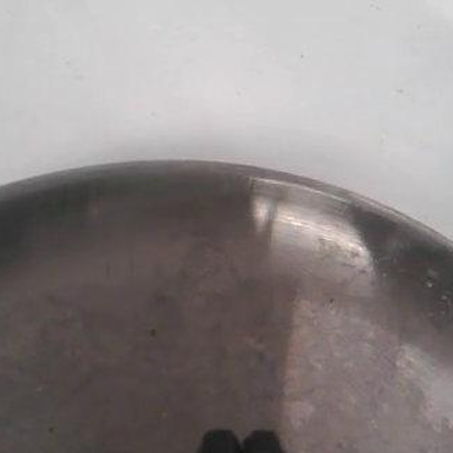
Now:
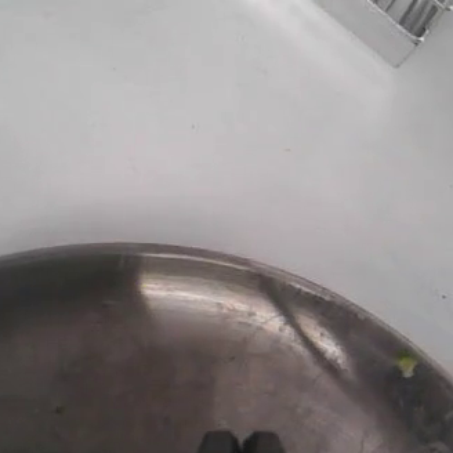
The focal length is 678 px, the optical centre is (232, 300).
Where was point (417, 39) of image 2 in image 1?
out of view
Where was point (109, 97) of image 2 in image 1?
[218, 20]
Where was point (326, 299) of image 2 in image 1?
[440, 246]
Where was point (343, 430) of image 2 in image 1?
[445, 387]
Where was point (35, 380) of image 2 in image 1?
[130, 299]
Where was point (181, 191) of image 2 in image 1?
[286, 123]
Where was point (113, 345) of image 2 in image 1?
[211, 273]
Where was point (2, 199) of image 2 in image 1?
[104, 114]
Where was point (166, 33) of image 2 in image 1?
out of view
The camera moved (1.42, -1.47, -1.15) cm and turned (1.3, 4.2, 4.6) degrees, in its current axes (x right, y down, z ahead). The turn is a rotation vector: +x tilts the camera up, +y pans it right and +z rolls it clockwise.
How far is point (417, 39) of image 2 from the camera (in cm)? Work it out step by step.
Match in image 1: out of view, so can't triangulate
Depth by eye: about 27.7 cm
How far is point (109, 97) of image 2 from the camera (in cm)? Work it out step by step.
Match in image 1: (218, 20)
Lens distortion: small
Corrected for the turn = (218, 20) rotated by (-1.3, -4.2, -4.6) degrees = (147, 40)
Disparity in y = 40 - 97 = -57 px
Pixels from centre = 40 - 300 = -260 px
Depth = (focal length * move down - pixels from centre * move ahead) / disparity = (678 * (-1.47) - (-260) * (-1.15)) / (-57) = (-996.66 - 299) / (-57) = -1295.66 / (-57) = 22.7 cm
